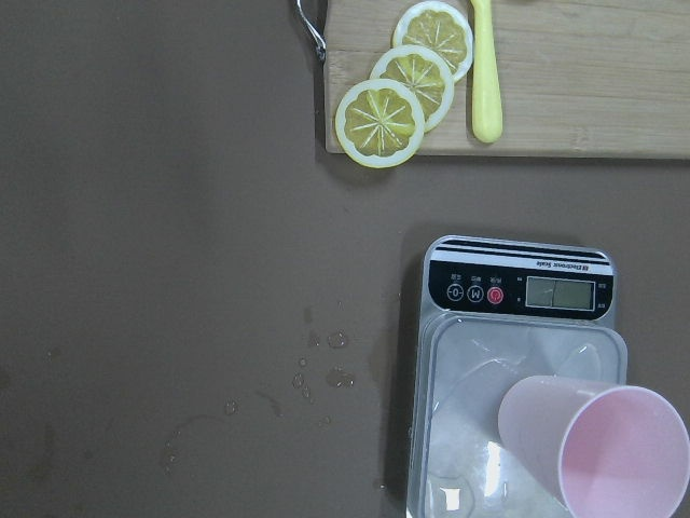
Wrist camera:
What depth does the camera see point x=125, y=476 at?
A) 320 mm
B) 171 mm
A)
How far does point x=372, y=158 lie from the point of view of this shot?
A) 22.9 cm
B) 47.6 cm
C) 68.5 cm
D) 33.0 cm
D)
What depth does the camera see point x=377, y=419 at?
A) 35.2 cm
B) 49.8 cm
A)
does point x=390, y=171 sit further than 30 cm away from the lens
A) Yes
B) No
A)
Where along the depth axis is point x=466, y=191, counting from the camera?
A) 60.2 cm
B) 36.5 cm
B)
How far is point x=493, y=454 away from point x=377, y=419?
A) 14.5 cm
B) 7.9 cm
B)
